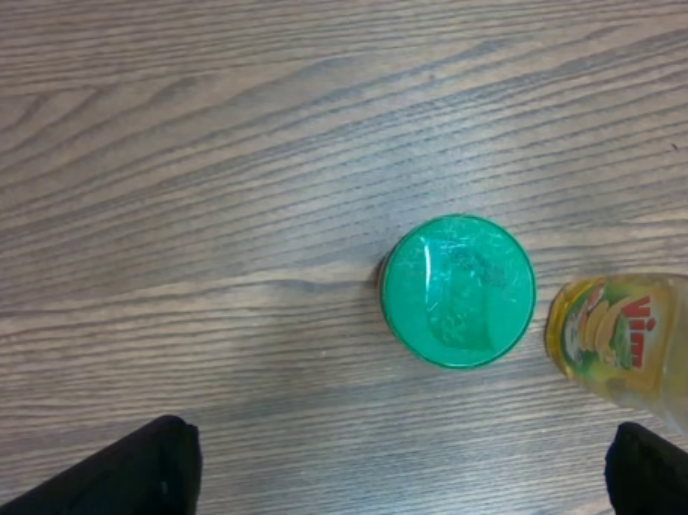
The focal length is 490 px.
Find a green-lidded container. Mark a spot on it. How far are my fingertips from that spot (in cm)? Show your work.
Where the fingertips would meet: pixel (394, 445), depth ≈ 9.5 cm
Green-lidded container: pixel (455, 283), depth ≈ 20.5 cm
Forward = object depth - fingertip depth = 20.5 - 9.5 = 11.0 cm
Right of the fingertips ≈ 2.4 cm
Down from the fingertips ≈ -2.9 cm
Total distance = √(forward² + right² + down²) = √(11.0² + 2.4² + (-2.9)²) = 11.6 cm
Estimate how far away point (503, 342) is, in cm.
20.5
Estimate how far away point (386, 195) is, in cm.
28.8
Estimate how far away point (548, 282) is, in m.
0.292
